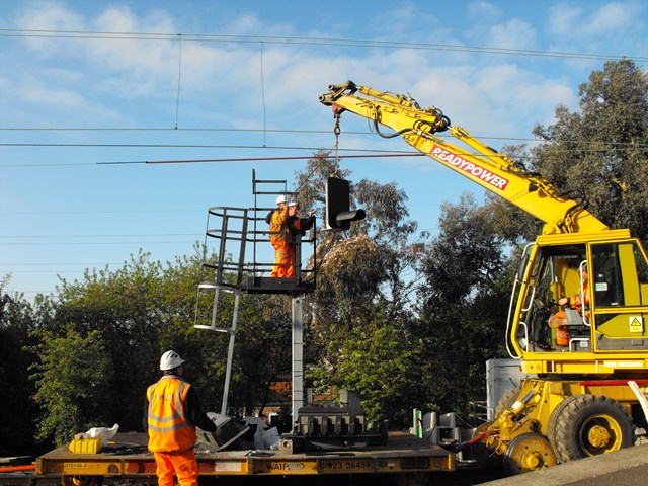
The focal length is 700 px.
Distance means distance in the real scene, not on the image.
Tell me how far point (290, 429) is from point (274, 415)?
0.35 meters

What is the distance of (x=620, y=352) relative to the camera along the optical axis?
32.8 feet

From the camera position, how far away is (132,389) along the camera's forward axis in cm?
2456

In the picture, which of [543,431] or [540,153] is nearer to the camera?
[543,431]

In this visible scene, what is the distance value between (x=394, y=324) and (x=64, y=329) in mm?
12051

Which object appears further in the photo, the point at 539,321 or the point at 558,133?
the point at 558,133

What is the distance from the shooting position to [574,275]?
1141cm

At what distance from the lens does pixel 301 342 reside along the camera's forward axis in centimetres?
1027

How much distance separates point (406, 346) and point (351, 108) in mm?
13431

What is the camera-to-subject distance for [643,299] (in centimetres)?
1010

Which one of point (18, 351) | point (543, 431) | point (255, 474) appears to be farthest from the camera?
point (18, 351)

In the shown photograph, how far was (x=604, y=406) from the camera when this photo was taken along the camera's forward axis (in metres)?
9.83

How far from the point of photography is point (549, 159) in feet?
83.0

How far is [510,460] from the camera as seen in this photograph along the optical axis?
9633 mm

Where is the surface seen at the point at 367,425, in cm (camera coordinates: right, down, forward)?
(59, 252, 964)

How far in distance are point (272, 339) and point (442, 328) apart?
6702 millimetres

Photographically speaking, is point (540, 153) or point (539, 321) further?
point (540, 153)

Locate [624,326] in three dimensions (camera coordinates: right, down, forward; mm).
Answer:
(4318, 1201, 10055)

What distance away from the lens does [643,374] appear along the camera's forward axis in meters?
10.3

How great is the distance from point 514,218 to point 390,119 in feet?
49.2

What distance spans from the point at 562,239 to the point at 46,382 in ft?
61.0

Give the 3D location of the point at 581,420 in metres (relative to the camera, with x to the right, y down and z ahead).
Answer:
(3.58, 2.47, 9.72)

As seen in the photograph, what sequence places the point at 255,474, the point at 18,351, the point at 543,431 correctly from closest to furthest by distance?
the point at 255,474
the point at 543,431
the point at 18,351
